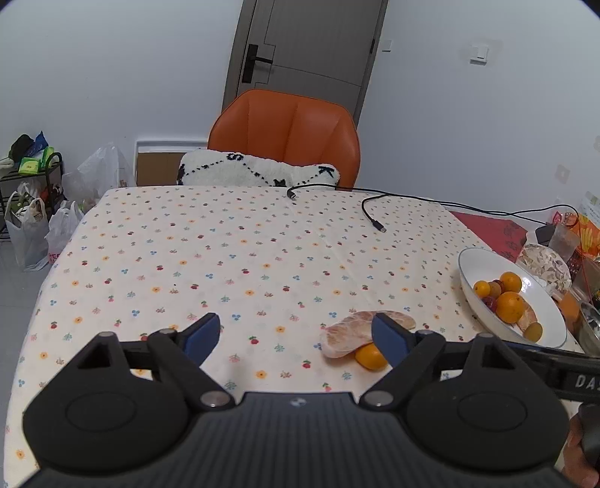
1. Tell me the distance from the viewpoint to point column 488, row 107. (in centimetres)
Approx. 83.0 centimetres
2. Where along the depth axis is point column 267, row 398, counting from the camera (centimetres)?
Approx. 6.0 centimetres
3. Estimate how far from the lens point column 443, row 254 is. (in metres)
Approx. 0.409 metres
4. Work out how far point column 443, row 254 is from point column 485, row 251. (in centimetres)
Approx. 7.2 centimetres
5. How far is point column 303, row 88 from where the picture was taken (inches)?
Approx. 57.9 inches
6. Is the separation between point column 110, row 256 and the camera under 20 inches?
Yep
